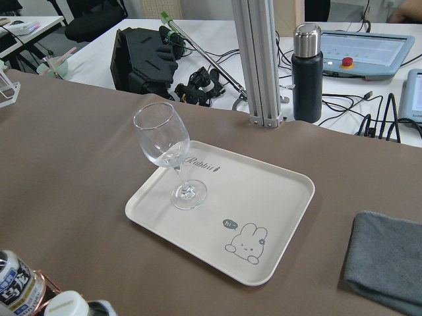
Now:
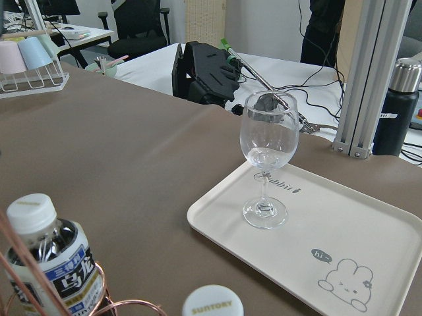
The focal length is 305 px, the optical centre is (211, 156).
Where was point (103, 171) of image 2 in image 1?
[57, 180]
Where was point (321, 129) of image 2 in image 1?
hidden
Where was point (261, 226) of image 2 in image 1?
[185, 207]
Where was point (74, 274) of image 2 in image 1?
[11, 288]
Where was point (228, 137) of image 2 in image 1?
hidden
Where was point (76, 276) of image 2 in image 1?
[13, 289]
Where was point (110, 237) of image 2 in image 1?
[67, 239]
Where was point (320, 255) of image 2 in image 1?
[229, 224]
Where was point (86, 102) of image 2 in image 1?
[37, 111]
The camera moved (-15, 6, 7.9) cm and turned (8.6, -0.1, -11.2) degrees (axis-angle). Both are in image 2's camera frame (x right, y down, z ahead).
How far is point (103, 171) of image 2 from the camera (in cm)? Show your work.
Match in image 1: (57, 180)
Lens distortion: small
Without the rotation = (57, 180) rotated by (-8.6, 0.1, 11.2) degrees = (49, 195)
Shift in x = 49 − 103 = -54 px
Pixels from centre = 49 − 211 = -162 px
Depth = (focal length × move right − pixels from centre × move ahead) / shift = (305 × (-15) − (-162) × 7.9) / (-54) = (-4575 − (-1279.8)) / (-54) = -3295.2 / (-54) = 61.0 cm
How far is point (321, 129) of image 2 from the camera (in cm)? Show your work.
Match in image 1: hidden, so can't triangulate
Depth by eye ≈ 87.1 cm
